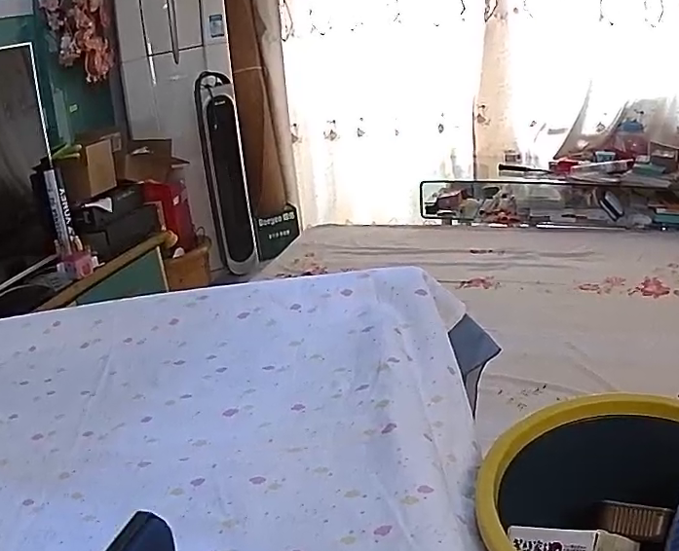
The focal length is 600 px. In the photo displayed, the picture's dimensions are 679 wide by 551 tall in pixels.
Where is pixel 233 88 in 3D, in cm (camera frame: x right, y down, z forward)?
(-52.6, -91.0, 277.9)

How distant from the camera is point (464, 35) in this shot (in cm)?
264.7

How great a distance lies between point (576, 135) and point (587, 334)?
1.466 metres

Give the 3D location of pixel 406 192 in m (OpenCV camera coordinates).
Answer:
(0.329, -0.419, 2.969)

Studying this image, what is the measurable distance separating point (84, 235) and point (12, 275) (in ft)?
1.040

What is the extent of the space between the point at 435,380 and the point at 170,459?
0.216 meters

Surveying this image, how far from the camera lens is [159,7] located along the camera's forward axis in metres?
2.463

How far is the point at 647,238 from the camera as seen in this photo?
2167mm

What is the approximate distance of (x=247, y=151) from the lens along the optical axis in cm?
282.3

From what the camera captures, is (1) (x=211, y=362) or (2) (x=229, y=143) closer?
(1) (x=211, y=362)

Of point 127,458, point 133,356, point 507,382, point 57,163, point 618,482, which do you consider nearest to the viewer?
point 127,458

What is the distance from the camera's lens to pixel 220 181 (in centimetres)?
259.4

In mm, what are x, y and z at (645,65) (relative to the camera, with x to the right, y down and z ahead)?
(1362, -1017, 2391)

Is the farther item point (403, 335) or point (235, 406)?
point (403, 335)

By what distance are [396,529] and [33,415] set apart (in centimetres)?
33.7

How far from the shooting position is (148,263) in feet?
7.507

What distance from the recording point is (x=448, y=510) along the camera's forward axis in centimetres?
31.3

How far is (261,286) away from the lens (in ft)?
1.930

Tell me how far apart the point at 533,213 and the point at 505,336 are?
1.070 m

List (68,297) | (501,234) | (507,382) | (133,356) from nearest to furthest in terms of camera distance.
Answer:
(133,356)
(507,382)
(68,297)
(501,234)

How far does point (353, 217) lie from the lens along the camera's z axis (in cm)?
308.0

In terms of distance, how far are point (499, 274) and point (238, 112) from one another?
152.3 cm

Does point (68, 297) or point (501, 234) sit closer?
point (68, 297)
